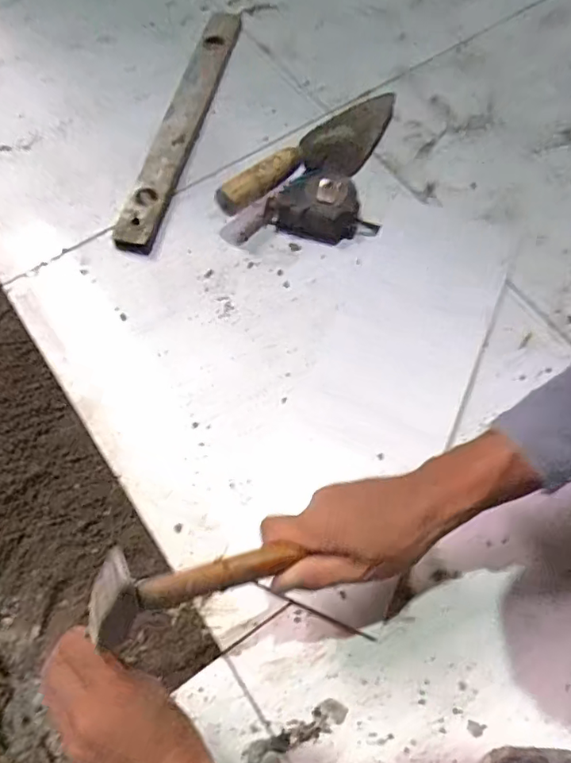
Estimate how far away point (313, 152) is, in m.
0.68
